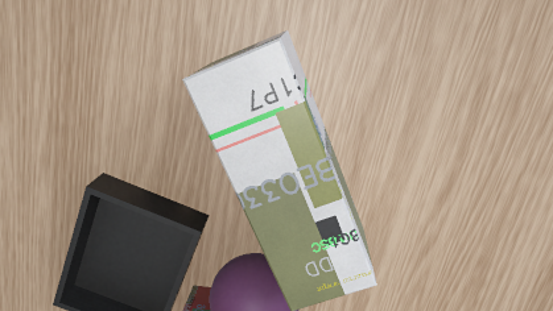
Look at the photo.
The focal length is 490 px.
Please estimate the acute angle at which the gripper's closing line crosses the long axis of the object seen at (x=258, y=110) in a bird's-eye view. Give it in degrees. Approx. 67 deg
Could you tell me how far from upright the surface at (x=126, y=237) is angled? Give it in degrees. Approx. 90 deg
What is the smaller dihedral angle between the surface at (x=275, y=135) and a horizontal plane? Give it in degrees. Approx. 0 deg
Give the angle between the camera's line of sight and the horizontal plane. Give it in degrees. Approx. 73 deg
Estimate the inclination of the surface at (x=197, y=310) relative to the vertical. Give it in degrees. Approx. 0 deg
